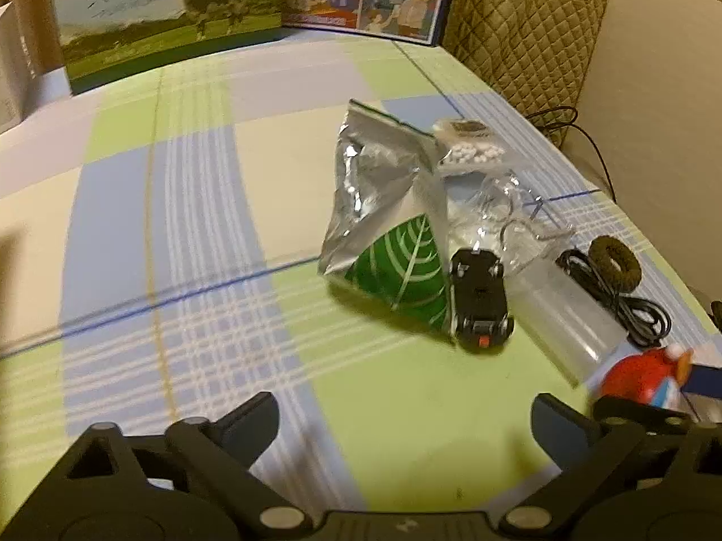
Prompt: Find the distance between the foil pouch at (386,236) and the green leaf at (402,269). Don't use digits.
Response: two centimetres

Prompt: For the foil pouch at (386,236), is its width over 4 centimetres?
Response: yes

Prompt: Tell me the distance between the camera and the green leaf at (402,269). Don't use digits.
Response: twenty-three centimetres

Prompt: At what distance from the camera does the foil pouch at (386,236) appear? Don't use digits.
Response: twenty-three centimetres

